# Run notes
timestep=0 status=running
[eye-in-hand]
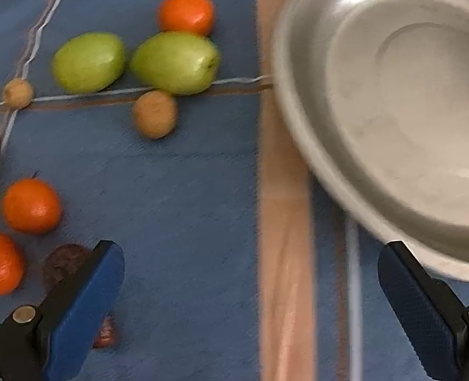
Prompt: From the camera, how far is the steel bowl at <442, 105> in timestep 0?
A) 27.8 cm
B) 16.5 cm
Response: B)

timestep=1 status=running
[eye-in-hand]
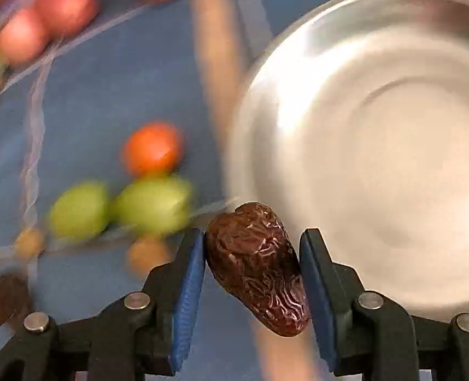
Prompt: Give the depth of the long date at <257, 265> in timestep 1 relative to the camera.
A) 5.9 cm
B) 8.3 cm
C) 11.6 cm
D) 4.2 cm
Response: C)

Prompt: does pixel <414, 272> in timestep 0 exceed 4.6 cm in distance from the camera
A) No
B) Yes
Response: B)

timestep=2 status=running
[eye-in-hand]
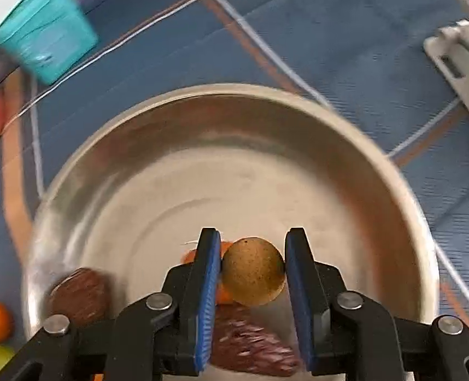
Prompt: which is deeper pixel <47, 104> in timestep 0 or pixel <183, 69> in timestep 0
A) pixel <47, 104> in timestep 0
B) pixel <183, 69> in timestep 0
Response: A)

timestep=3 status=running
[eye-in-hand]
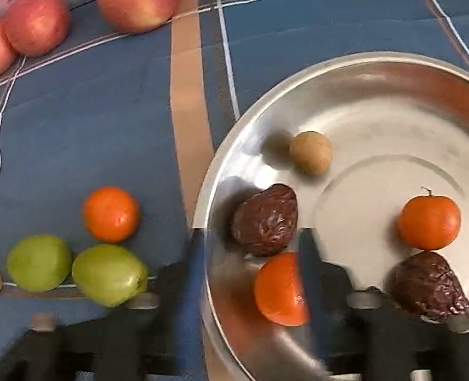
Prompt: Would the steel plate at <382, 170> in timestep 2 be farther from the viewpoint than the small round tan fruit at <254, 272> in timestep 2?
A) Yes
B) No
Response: A)

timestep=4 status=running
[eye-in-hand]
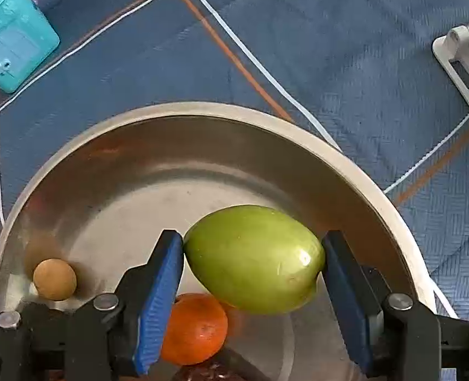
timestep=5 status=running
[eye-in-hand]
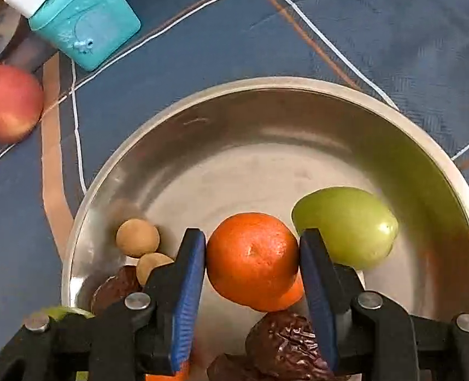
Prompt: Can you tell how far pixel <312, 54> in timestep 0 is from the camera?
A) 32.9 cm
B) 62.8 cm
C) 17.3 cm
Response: C)

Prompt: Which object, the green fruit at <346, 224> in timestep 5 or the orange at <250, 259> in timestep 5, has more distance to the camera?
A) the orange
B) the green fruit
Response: B)

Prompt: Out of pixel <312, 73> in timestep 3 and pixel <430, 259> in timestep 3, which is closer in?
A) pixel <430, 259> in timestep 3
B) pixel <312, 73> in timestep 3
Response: A)

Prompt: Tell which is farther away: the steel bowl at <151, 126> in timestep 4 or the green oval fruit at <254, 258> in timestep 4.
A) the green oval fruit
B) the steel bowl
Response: B)

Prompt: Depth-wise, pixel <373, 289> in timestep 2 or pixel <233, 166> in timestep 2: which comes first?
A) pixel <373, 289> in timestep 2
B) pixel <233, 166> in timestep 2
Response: A)

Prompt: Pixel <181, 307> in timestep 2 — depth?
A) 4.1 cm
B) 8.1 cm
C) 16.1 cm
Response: B)

